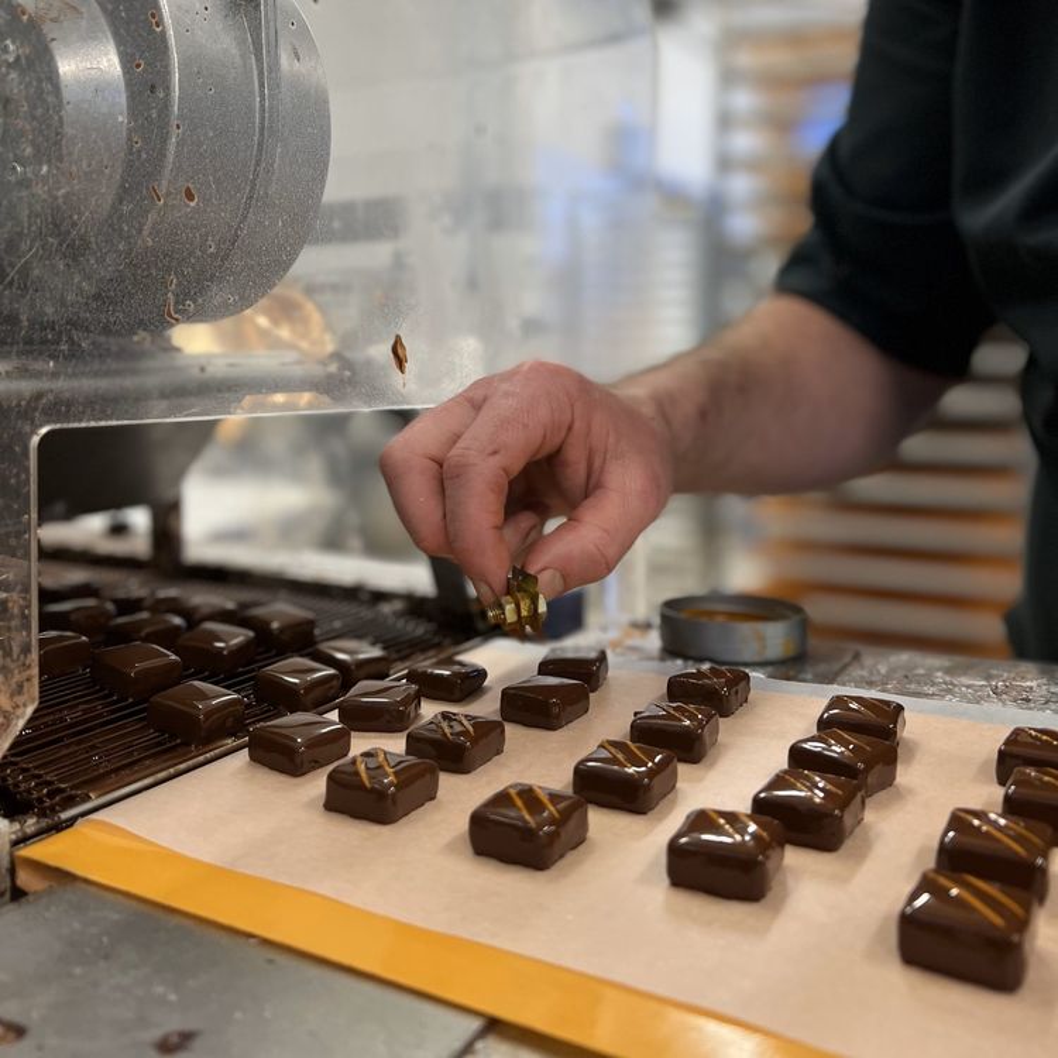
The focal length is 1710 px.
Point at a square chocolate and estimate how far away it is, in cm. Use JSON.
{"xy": [967, 928], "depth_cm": 39.9}
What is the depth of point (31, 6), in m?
0.464
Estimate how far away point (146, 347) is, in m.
0.516
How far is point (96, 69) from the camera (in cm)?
47.7
